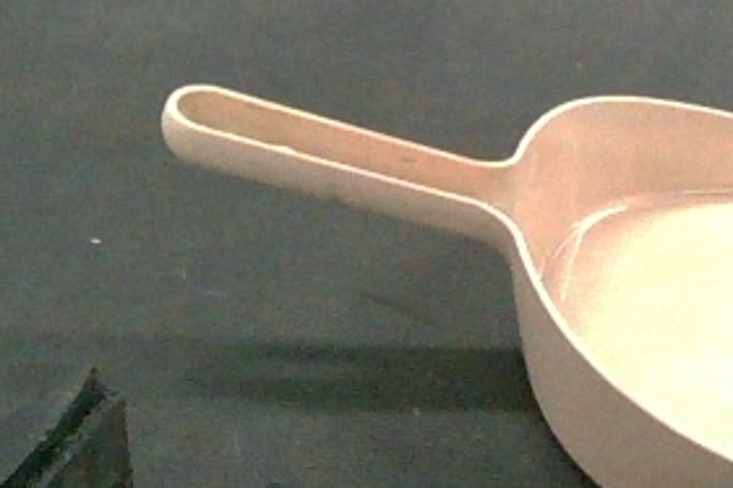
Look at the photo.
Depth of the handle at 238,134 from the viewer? 37.9 cm
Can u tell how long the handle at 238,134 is 12.7 cm
